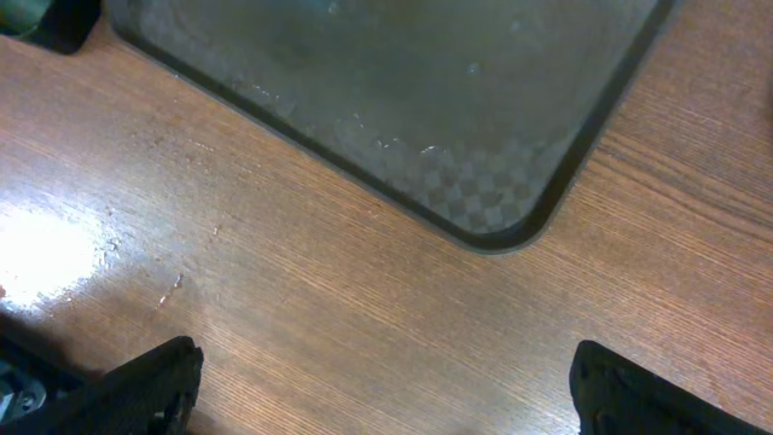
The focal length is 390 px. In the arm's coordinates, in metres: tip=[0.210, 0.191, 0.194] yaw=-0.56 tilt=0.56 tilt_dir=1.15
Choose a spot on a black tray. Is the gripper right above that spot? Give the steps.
Black tray: at (447, 96)
Going straight down, the gripper lands at: (408, 295)
Offset right in the picture: about 0.033 m
Offset up in the picture: about 0.155 m
Picture right, in the arm's axes = (cos(yaw), sin(yaw)) = (cos(-0.56), sin(-0.56)) = (0.847, -0.531)
Picture up, in the arm's axes = (-sin(yaw), cos(yaw)) = (0.531, 0.847)
Move = offset right * picture right + offset up * picture up = 0.033 * (0.847, -0.531) + 0.155 * (0.531, 0.847) = (0.110, 0.114) m
Target = tip + move = (0.210, 0.191) + (0.110, 0.114) = (0.320, 0.305) m
Length of the move = sqrt(0.110^2 + 0.114^2) = 0.158 m
Lined up (within 0.02 m)? 0.158 >= 0.02, so no
